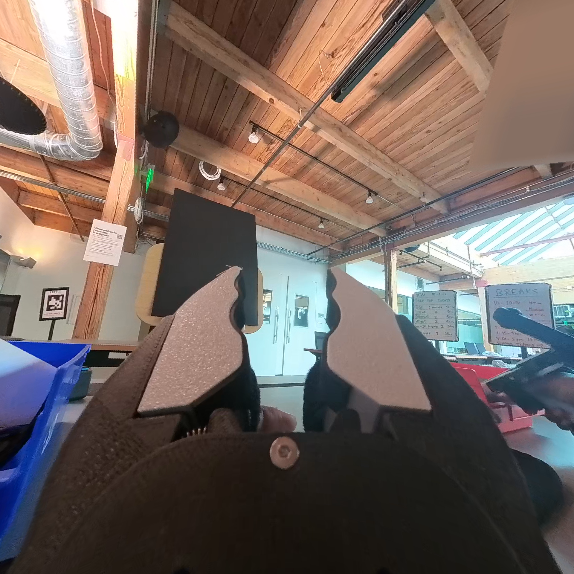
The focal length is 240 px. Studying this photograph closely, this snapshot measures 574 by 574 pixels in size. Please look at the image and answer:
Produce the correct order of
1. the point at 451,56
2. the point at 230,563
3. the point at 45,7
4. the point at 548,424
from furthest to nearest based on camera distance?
the point at 451,56, the point at 45,7, the point at 548,424, the point at 230,563

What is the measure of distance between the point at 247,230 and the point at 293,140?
2.981m

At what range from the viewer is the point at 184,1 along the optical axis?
1954 millimetres

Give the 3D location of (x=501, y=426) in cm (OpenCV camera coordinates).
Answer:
(34.7, 22.5, 39.0)

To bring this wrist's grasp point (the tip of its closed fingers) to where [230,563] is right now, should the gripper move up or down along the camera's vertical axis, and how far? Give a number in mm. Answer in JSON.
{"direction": "down", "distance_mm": 52}

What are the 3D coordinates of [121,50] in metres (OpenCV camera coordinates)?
(-0.944, -1.346, 1.372)

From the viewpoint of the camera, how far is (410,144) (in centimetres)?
319.9

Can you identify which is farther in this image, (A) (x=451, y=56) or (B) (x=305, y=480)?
(A) (x=451, y=56)

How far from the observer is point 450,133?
296.3 cm

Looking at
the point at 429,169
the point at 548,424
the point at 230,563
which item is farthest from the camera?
the point at 429,169

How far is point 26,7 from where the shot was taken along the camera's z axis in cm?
206.0

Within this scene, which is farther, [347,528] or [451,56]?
[451,56]

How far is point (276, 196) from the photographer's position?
14.915 feet

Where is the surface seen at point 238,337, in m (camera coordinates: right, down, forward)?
(-0.017, 0.017, 0.082)

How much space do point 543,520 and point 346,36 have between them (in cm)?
307.0

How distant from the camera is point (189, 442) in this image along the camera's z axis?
0.168ft

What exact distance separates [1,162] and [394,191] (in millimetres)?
6152

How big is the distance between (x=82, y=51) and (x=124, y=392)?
2.717 m

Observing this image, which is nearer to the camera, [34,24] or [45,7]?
[45,7]

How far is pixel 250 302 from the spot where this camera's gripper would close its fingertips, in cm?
61.4

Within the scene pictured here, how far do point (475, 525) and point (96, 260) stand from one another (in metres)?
3.026

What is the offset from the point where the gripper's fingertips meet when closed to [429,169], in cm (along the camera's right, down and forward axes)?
(214.4, -175.1, 348.0)

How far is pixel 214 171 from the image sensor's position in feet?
12.305

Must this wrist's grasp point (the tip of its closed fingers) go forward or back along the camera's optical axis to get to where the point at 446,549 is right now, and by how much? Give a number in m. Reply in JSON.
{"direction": "back", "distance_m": 0.106}

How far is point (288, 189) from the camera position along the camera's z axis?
3925 mm

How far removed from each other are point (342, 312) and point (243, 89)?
132.27 inches

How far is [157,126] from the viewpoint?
2549mm
